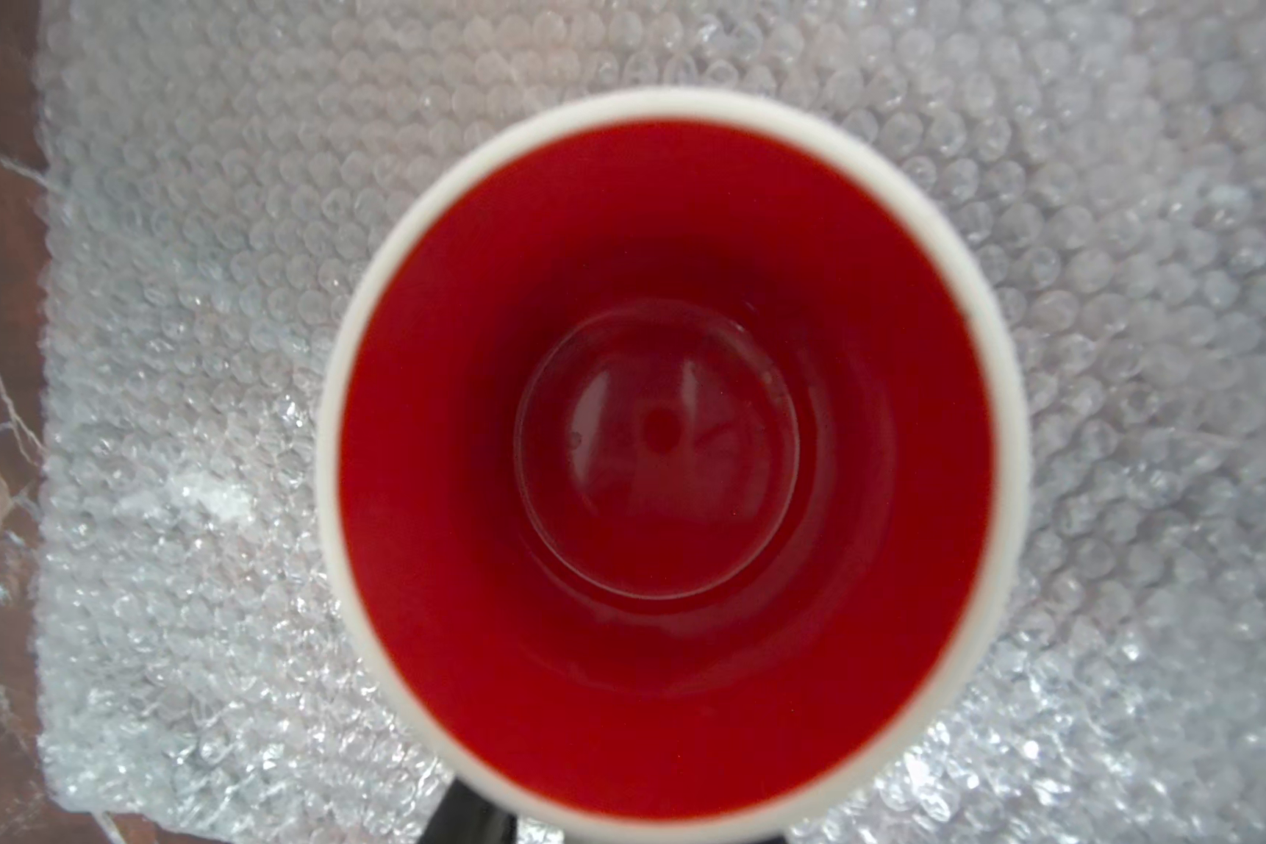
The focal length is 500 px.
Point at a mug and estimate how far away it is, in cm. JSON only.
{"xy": [673, 434], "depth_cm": 13.2}
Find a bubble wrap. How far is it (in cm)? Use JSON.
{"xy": [1105, 131], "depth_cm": 12.3}
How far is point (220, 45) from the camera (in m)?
0.15
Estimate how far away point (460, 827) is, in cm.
6.6
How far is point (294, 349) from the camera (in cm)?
15.2
